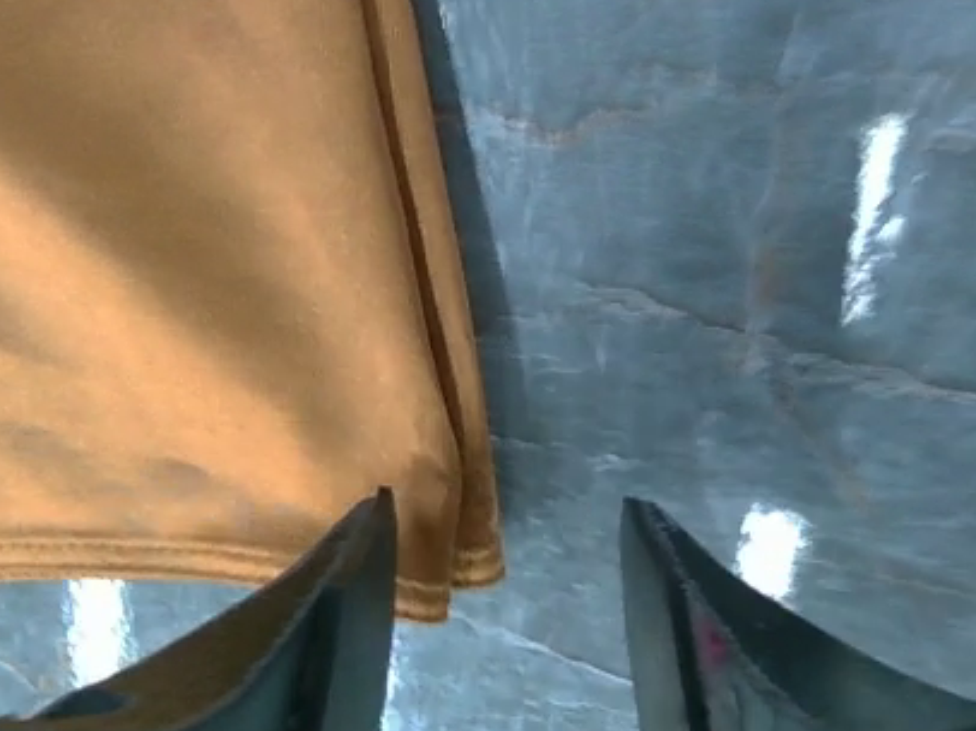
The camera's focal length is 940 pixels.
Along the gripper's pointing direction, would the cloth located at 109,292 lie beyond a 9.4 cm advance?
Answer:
Nope
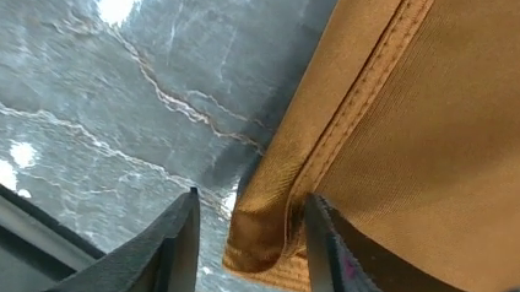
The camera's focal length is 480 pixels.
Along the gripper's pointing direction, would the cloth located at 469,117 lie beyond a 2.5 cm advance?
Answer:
Nope
